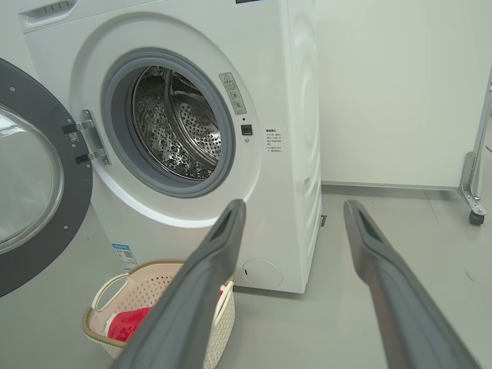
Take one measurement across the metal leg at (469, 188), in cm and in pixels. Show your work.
Actual span: about 25.0 cm
Edges: (465, 160), (476, 224)
Span in the image = sqrt((476 - 465)^2 + (224 - 160)^2) = 65 px
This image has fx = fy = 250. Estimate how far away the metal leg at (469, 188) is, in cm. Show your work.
Distance from the camera = focal length * actual span / span in the image = 250 * 25.0 / 65 = 96.2 cm
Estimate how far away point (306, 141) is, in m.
0.603
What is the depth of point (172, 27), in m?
0.433
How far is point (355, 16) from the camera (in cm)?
81.4
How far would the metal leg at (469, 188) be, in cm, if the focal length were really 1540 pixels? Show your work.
Distance from the camera = focal length * actual span / span in the image = 1540 * 25.0 / 65 = 592.3 cm
